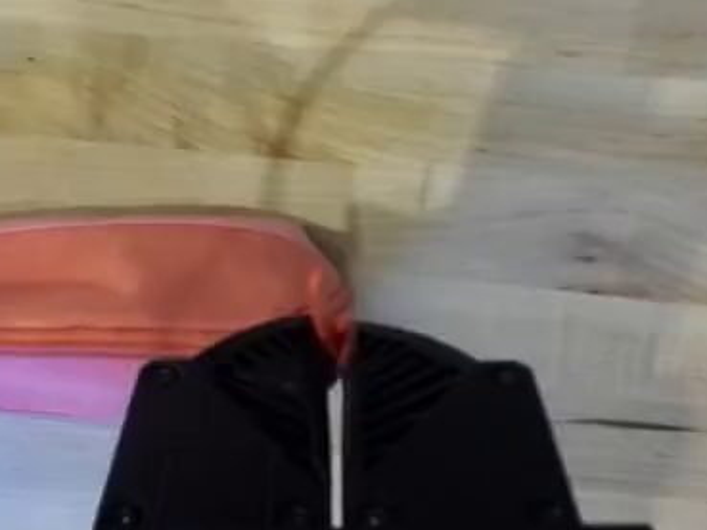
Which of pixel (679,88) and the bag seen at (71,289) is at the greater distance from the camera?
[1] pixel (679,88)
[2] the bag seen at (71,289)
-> 1
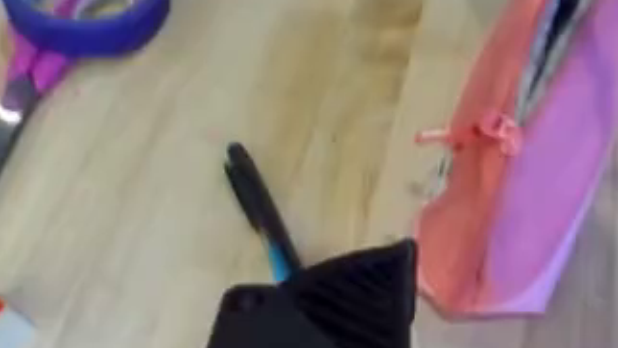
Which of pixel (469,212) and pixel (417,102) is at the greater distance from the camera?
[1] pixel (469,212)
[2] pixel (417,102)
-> 2
